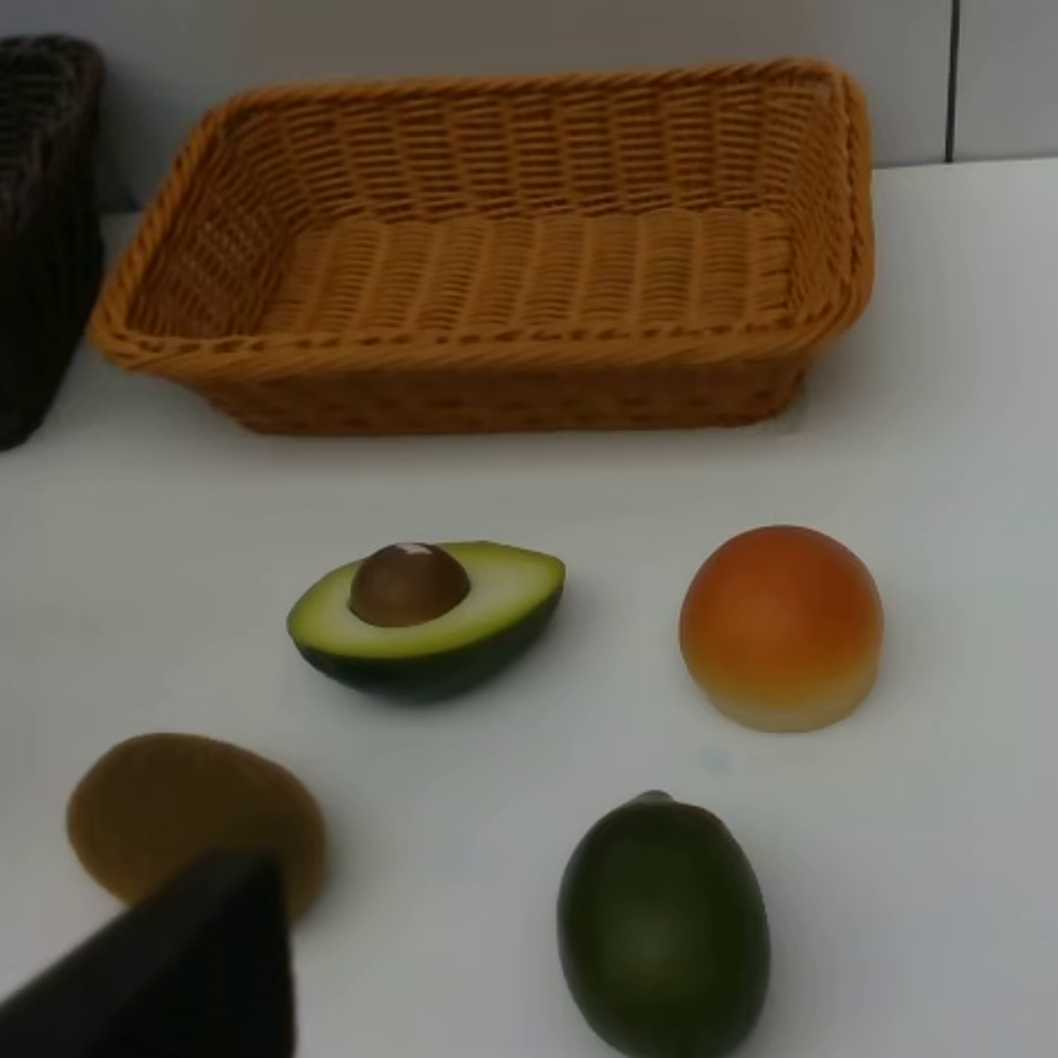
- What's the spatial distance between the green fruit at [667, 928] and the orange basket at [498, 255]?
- 0.398 meters
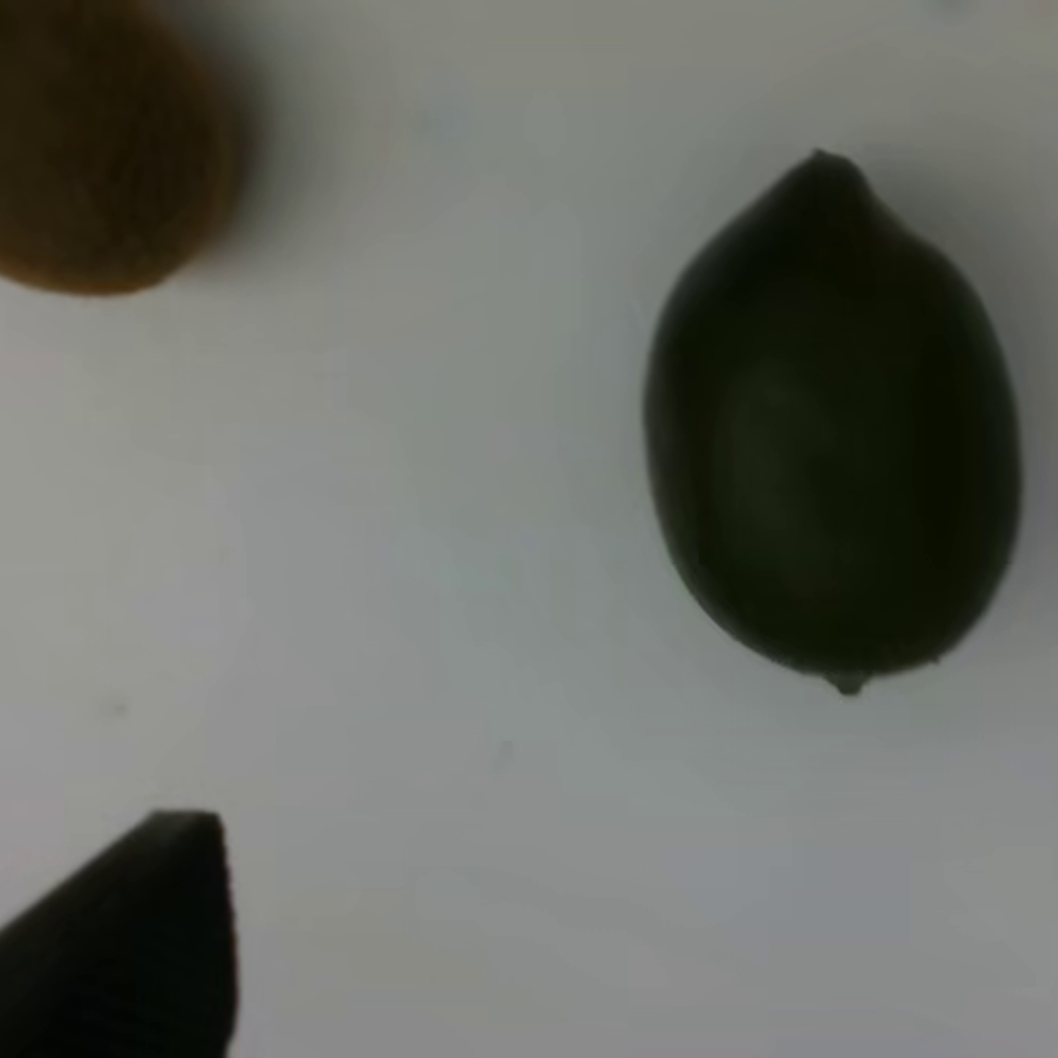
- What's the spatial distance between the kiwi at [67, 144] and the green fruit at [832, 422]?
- 0.130 meters
